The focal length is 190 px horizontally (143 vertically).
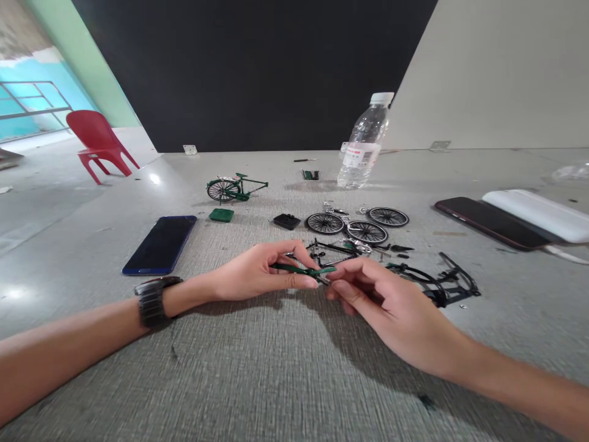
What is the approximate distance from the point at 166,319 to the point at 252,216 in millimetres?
247

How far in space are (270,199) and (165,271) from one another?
0.269 meters

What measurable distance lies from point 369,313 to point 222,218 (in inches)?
10.97

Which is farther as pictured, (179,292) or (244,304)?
(244,304)

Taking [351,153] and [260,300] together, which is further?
[351,153]

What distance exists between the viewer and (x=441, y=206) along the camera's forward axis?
0.418 metres

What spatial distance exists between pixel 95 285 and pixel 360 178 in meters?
0.548

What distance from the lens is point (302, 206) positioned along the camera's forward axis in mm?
403

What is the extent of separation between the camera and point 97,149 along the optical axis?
1580 mm

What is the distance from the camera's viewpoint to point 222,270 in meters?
0.203

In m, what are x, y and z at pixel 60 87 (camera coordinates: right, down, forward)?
(-4.082, -3.124, 2.590)

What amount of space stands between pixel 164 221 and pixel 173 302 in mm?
221

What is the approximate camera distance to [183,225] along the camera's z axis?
12.68 inches

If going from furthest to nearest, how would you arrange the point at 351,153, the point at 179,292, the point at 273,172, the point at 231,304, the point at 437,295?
1. the point at 273,172
2. the point at 351,153
3. the point at 437,295
4. the point at 231,304
5. the point at 179,292

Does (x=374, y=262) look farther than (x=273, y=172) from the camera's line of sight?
No

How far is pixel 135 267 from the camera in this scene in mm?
247

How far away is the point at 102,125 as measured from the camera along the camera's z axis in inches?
59.27

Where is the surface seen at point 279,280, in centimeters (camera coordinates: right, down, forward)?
(-1.7, 8.3, 20.4)

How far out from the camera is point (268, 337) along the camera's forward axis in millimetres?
205

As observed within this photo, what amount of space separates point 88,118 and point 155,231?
7.841 ft

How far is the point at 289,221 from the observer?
34.3 centimetres

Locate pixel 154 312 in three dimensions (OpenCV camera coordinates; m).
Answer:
(-0.138, 0.120, 0.168)

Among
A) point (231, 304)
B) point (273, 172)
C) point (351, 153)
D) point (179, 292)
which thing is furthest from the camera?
point (273, 172)
